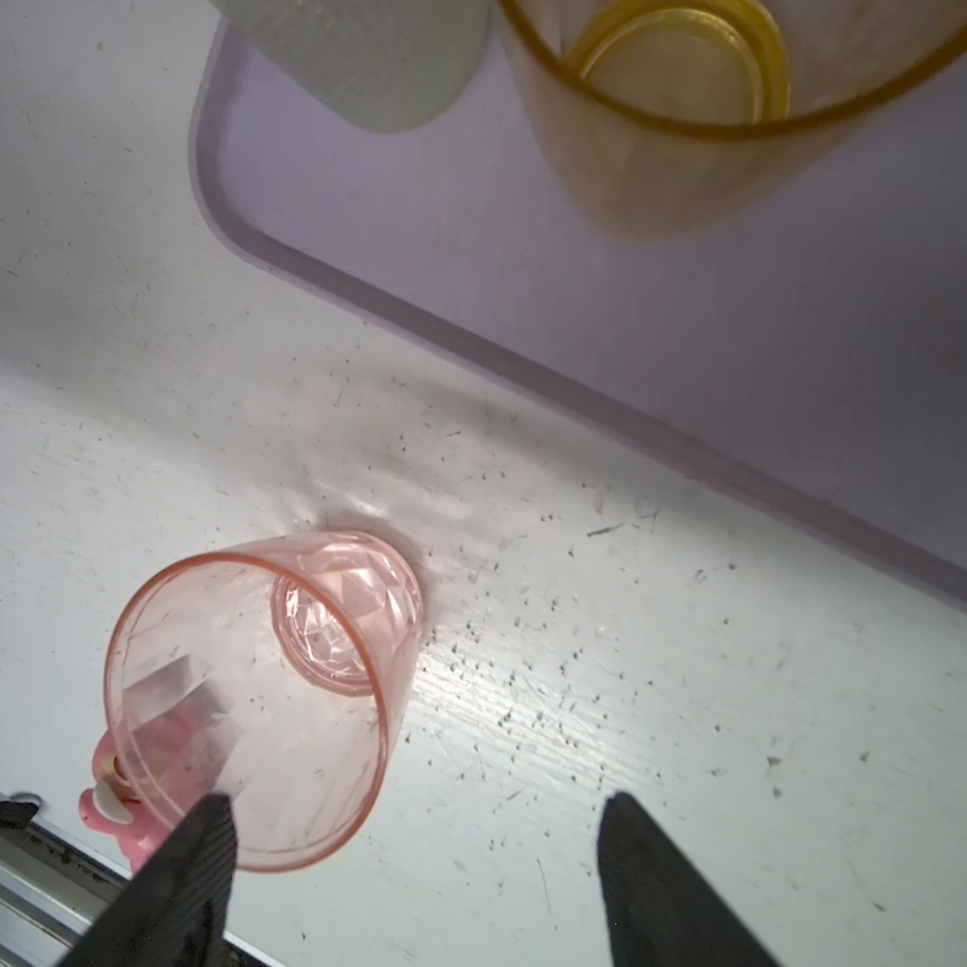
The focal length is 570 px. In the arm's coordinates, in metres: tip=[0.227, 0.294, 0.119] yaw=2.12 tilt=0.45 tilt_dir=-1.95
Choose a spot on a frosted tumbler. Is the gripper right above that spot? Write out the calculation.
Frosted tumbler: at (265, 641)
Where the gripper would land: (498, 619)
Offset right in the image ~ -0.083 m
Offset up in the image ~ -0.011 m
Image right, in the arm's axes = (cos(yaw), sin(yaw)) = (cos(2.12), sin(2.12)) = (-0.522, 0.853)
Image up, in the arm's axes = (-sin(yaw), cos(yaw)) = (-0.853, -0.522)
Move = offset right * image right + offset up * image up = -0.083 * (-0.522, 0.853) + (-0.011) * (-0.853, -0.522) = (0.053, -0.065) m
Target = tip + move = (0.227, 0.294) + (0.053, -0.065) = (0.280, 0.229) m
Length of the move = sqrt(0.053**2 + (-0.065)**2) = 0.084 m
Lined up (within 0.02 m)? 0.084 >= 0.02, so no
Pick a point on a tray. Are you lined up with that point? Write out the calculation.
Tray: at (929, 352)
Where the gripper would land: (498, 619)
Offset right in the image ~ 0.116 m
Offset up in the image ~ 0.079 m
Image right, in the arm's axes = (cos(yaw), sin(yaw)) = (cos(2.12), sin(2.12)) = (-0.522, 0.853)
Image up, in the arm's axes = (-sin(yaw), cos(yaw)) = (-0.853, -0.522)
Move = offset right * image right + offset up * image up = 0.116 * (-0.522, 0.853) + 0.079 * (-0.853, -0.522) = (-0.128, 0.058) m
Target = tip + move = (0.227, 0.294) + (-0.128, 0.058) = (0.099, 0.352) m
Length of the move = sqrt((-0.128)**2 + 0.058**2) = 0.141 m
Lined up (within 0.02 m)? 0.141 >= 0.02, so no
